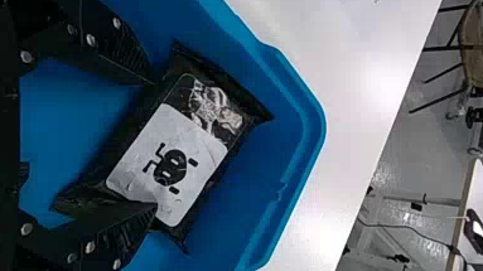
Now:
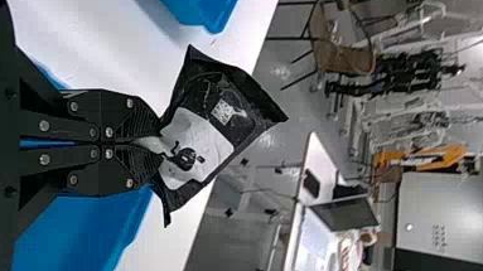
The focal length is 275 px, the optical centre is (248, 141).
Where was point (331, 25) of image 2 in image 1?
[482, 38]
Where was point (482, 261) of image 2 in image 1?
out of view
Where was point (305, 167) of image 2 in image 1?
[467, 206]
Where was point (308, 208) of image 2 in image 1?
[470, 267]
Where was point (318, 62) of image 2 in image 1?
[469, 77]
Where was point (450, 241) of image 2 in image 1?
out of view
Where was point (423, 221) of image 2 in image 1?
out of view
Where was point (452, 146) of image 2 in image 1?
out of view
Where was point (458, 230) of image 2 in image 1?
out of view
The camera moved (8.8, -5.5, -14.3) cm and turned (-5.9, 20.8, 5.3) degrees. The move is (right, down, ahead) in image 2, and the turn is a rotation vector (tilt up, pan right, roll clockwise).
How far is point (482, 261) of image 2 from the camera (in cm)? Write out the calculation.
In image 1: out of view, so can't triangulate
Depth by eye ≈ 578.4 cm
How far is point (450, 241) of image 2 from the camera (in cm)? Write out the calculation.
In image 1: out of view, so can't triangulate
Depth by eye ≈ 615.3 cm
